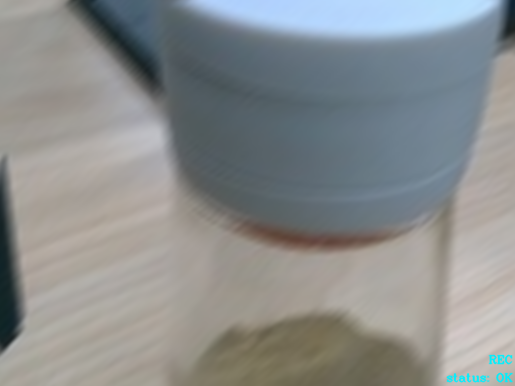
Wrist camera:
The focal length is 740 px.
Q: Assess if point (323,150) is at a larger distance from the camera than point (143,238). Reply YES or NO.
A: NO
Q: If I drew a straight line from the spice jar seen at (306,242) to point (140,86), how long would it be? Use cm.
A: around 28.8 cm
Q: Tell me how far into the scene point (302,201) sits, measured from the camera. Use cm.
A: around 13.4 cm
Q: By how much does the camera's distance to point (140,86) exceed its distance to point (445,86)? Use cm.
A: around 28.7 cm
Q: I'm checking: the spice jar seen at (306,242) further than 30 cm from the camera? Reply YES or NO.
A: NO
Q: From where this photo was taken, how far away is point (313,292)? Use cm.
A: around 14.9 cm
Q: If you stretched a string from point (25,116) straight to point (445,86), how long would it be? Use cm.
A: around 30.1 cm
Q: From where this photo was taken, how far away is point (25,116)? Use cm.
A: around 38.3 cm
